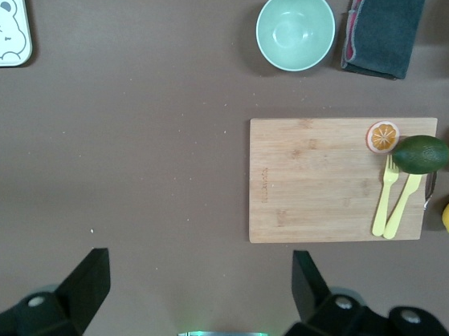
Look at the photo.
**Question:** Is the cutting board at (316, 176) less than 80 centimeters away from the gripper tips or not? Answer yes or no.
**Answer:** Yes

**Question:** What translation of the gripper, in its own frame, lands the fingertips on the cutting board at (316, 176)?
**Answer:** 18 centimeters right, 4 centimeters down, 40 centimeters forward

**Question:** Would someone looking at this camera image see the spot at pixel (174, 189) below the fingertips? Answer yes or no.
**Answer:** No

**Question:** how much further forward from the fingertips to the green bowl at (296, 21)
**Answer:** Approx. 36 centimeters

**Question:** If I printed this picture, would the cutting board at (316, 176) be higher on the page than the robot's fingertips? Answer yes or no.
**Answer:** Yes

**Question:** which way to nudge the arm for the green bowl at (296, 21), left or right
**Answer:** Right

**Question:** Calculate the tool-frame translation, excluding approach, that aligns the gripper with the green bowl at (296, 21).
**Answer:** 13 centimeters right, 22 centimeters up

